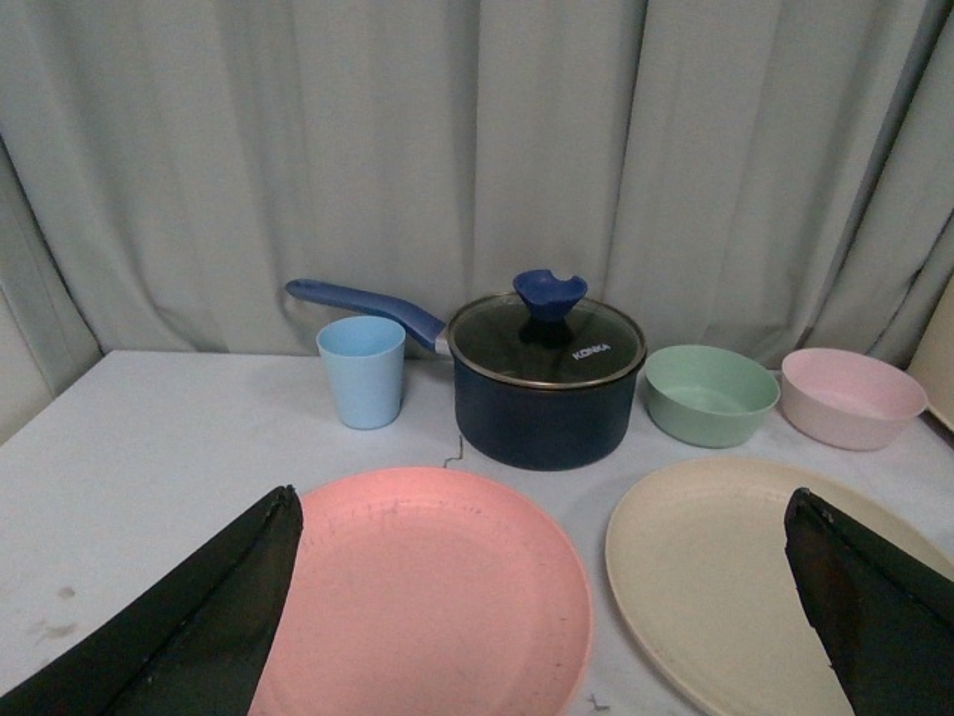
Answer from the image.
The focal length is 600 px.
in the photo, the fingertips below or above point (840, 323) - below
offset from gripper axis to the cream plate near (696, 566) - right by 6 in; down by 10 in
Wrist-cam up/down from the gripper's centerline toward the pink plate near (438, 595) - down
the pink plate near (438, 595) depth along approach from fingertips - 7 in
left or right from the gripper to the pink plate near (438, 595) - left
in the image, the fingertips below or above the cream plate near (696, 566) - above
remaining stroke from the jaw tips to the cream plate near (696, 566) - 8 in
